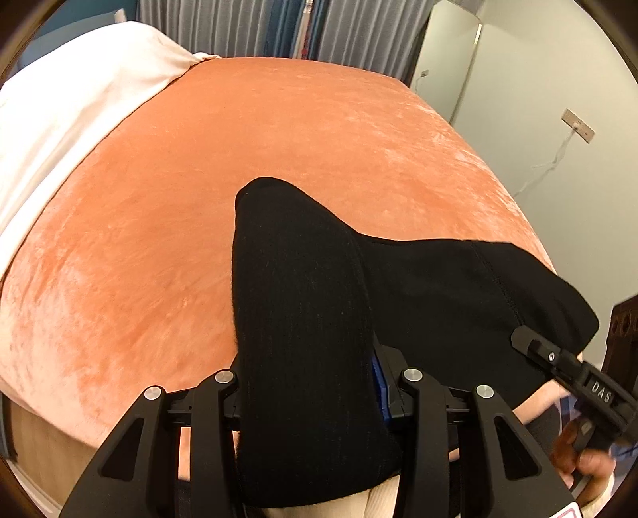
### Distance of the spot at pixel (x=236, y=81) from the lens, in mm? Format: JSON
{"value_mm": 681}

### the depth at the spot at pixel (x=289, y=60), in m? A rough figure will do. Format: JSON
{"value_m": 1.04}

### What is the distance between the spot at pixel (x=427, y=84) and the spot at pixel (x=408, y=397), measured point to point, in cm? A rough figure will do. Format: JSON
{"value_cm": 301}

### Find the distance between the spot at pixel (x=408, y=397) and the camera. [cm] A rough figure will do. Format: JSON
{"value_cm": 7}

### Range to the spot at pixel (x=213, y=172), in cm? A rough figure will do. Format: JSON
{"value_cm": 35}

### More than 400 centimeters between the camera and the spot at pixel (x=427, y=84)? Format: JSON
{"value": false}

